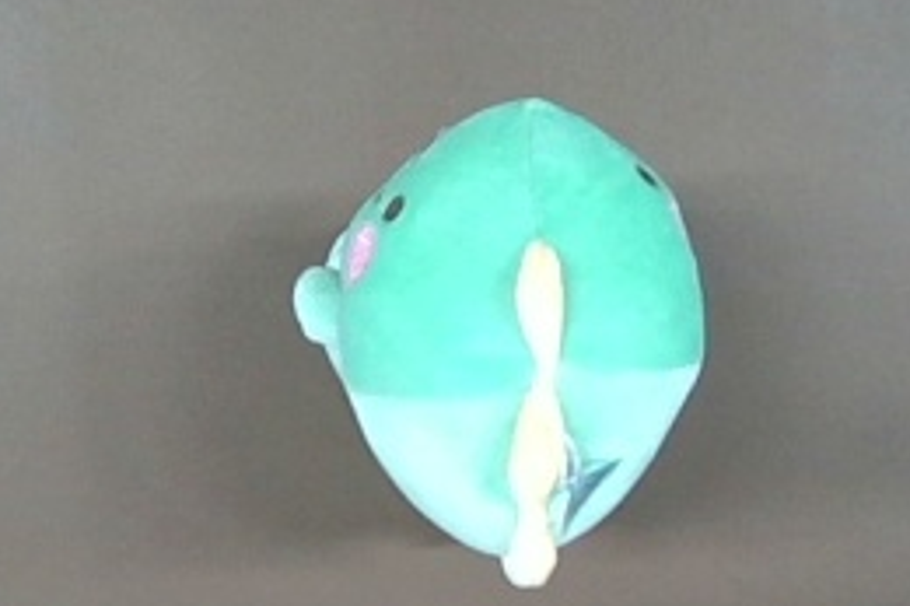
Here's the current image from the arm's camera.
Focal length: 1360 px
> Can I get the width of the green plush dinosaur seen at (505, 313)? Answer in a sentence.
A grasp on the green plush dinosaur seen at (505, 313) requires a jaw opening of about 10.9 centimeters.
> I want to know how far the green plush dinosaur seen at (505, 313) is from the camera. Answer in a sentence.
The z-distance from the camera to the green plush dinosaur seen at (505, 313) is 34.7 centimeters.
